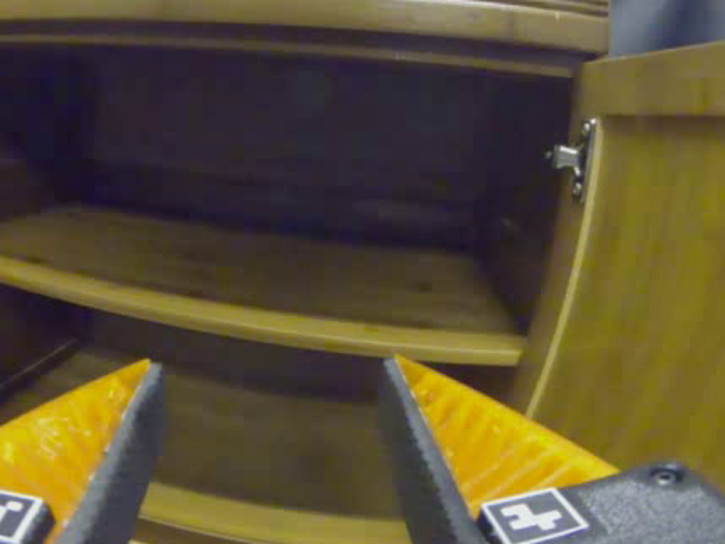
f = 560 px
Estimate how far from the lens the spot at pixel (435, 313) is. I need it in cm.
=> about 45.2cm
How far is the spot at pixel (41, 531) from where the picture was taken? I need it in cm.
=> about 6.8cm
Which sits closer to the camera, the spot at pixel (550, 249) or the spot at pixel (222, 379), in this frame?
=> the spot at pixel (550, 249)
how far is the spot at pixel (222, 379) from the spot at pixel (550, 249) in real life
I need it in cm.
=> about 57.9cm
